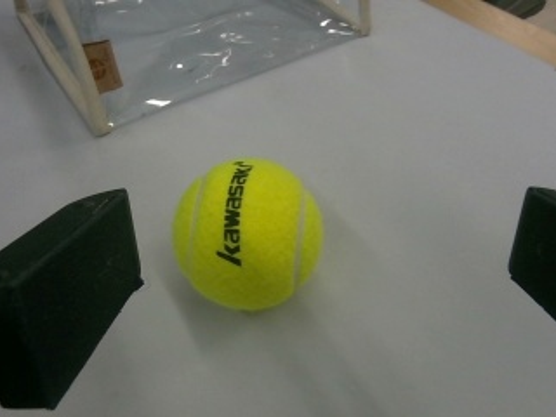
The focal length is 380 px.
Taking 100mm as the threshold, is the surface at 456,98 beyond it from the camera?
yes

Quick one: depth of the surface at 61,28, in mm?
~215mm

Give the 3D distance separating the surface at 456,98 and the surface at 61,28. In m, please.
~0.267m

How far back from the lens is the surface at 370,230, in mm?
~213mm

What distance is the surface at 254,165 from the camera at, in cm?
~15.9cm

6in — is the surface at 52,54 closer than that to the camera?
no

